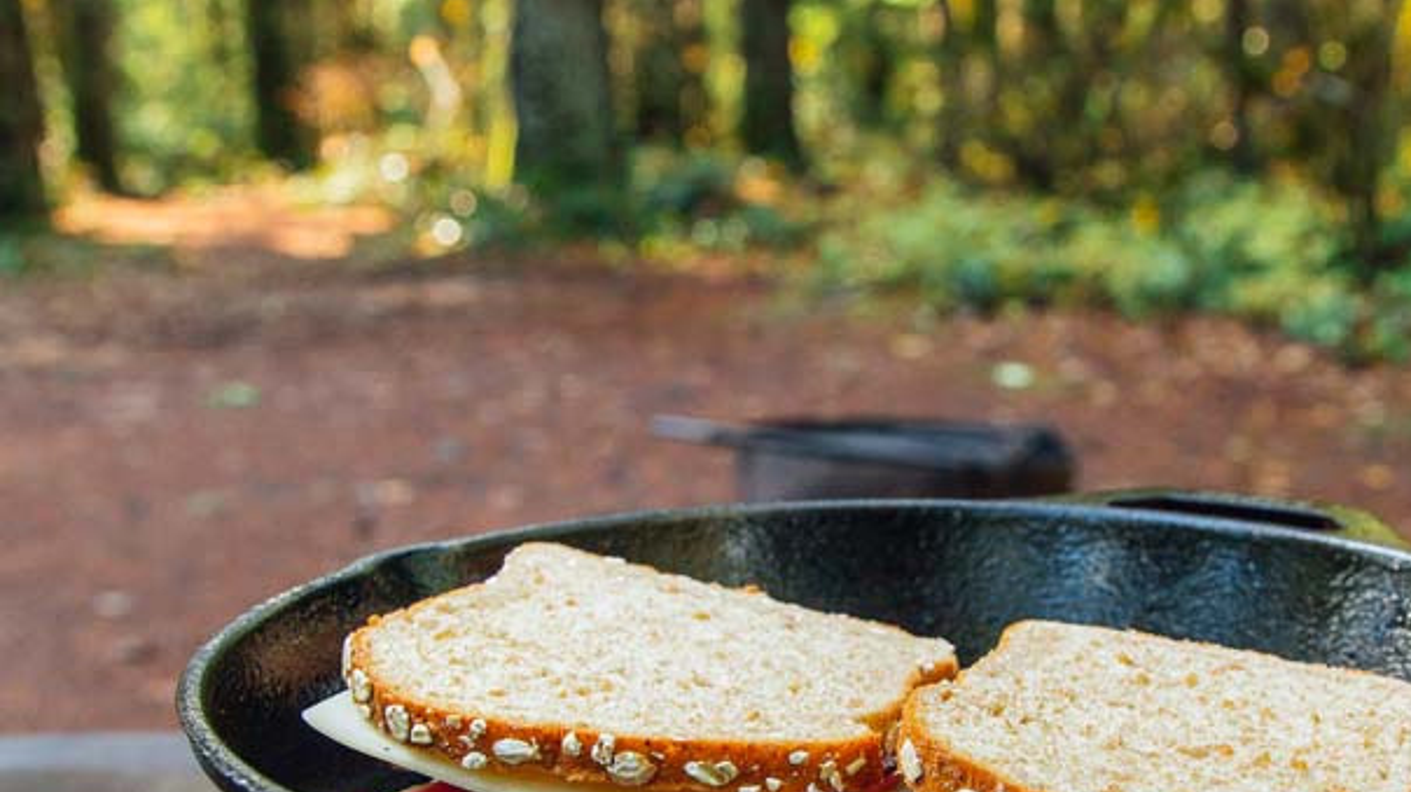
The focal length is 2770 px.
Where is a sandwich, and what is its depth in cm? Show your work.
Location: (641, 723)
Edge pixels: (314, 709), (886, 758)
Apparent size = √((886 − 314)² + (758 − 709)²) = 574 px
Real size ≈ 10.8 cm
Distance = focal length × real size ÷ apparent size = 2770 × 10.8 ÷ 574 = 52.1 cm
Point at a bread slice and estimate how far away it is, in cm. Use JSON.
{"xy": [1206, 762], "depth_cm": 51.1}
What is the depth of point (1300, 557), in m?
0.643
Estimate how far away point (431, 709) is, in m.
0.504
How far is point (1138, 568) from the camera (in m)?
0.661
